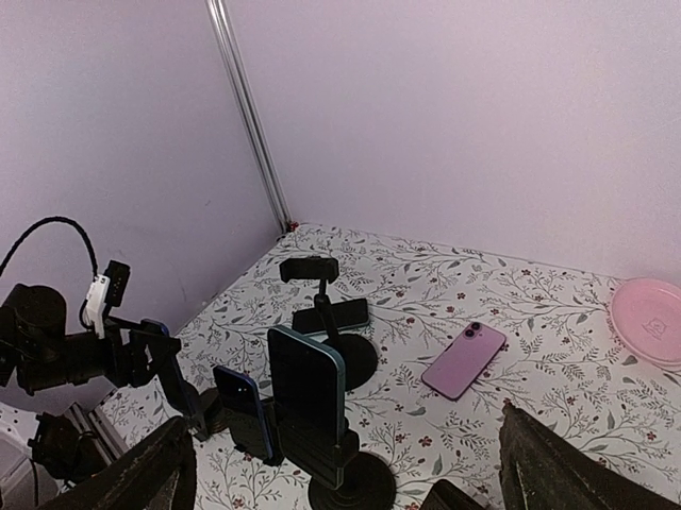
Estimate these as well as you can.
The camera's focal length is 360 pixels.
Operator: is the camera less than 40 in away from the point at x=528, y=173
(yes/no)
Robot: yes
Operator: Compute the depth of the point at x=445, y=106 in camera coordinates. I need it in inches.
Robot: Roughly 23.5 in from the viewpoint.
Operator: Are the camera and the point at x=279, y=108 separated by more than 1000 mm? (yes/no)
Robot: no
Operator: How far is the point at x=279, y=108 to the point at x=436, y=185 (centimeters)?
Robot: 41.5 cm or so.
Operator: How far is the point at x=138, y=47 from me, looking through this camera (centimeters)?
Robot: 59.4 cm or so.
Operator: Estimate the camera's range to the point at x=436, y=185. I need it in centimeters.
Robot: It's roughly 70.4 cm from the lens.
